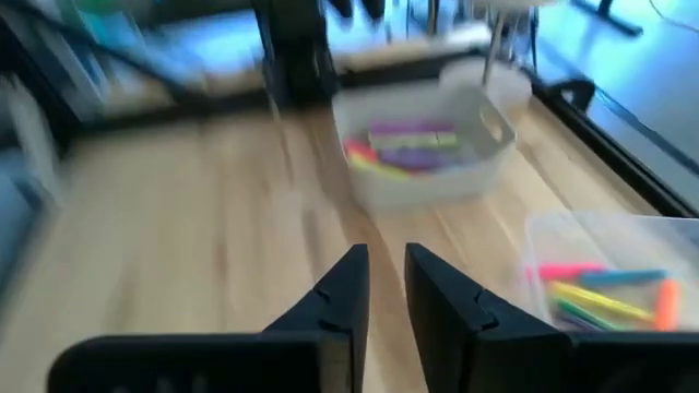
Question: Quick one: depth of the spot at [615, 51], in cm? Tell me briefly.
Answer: Close to 246.5 cm.

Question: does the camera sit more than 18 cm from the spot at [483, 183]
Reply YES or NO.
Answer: YES

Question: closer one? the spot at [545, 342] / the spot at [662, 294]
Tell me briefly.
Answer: That would be the spot at [545, 342].

